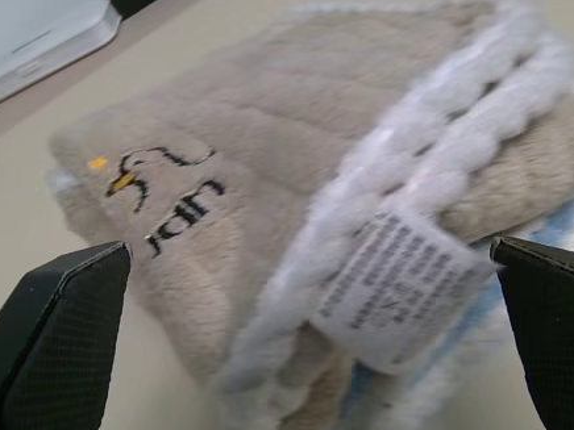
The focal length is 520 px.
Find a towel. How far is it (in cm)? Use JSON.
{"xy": [242, 176], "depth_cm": 13.8}
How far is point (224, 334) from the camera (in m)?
0.11
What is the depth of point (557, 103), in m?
0.11
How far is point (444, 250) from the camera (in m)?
0.10
